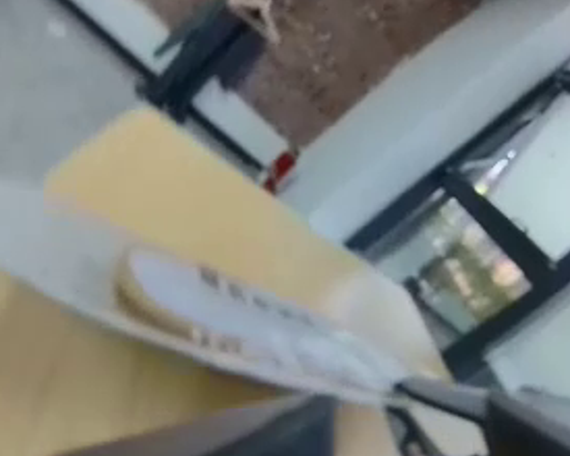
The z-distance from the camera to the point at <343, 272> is 20.7 inches.
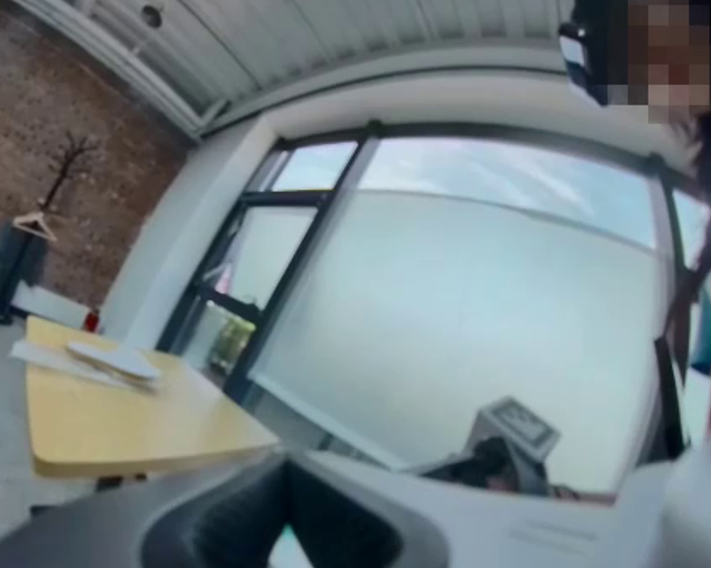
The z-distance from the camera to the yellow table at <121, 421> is 12.2 inches.
